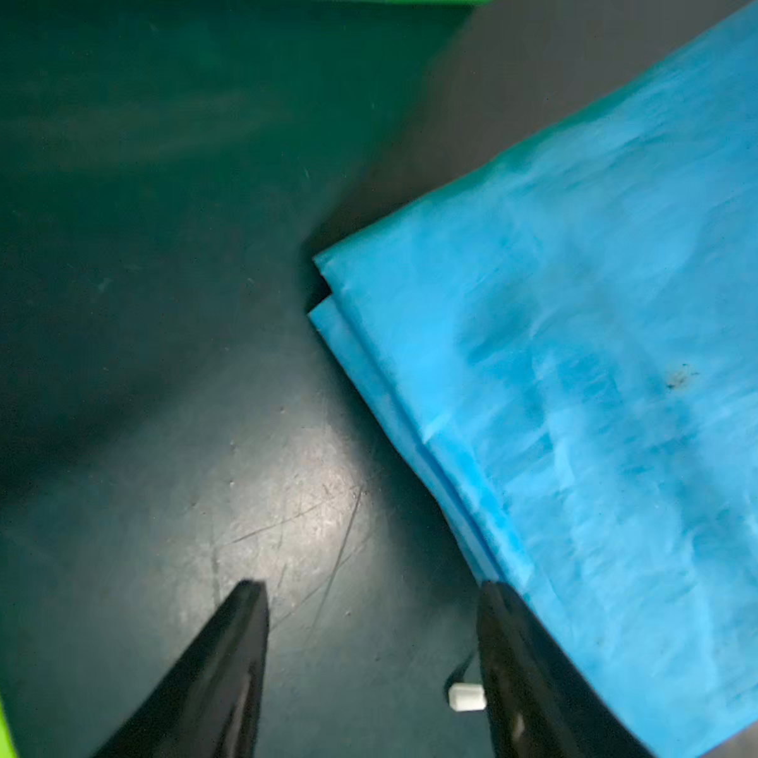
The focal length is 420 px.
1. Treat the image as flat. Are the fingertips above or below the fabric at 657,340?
below
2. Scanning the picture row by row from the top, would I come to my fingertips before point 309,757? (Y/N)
Y
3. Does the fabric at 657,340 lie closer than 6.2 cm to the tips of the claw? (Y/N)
N
